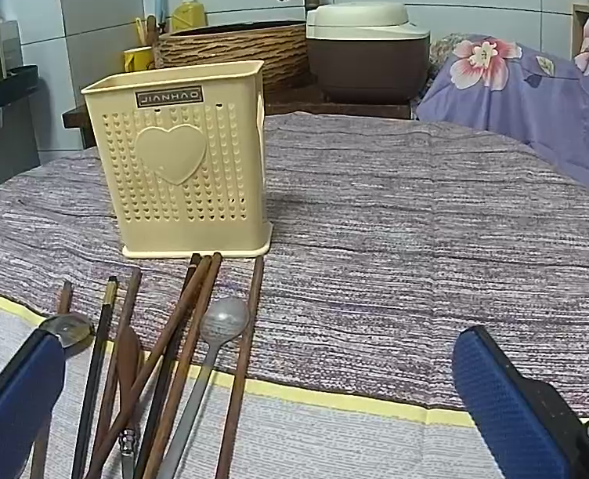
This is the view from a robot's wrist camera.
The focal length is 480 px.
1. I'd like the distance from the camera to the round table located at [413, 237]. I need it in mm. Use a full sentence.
The distance between the lens and the round table located at [413, 237] is 415 millimeters.
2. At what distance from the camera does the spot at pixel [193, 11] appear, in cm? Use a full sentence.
The spot at pixel [193, 11] sits 124.4 centimeters from the camera.
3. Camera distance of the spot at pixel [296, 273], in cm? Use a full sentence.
Measured from the camera, the spot at pixel [296, 273] is 38.1 centimeters away.
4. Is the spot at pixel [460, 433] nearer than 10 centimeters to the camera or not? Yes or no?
no
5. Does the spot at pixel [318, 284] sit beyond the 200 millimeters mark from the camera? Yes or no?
yes
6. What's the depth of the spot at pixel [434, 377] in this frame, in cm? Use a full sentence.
The spot at pixel [434, 377] is at a depth of 27.0 centimeters.
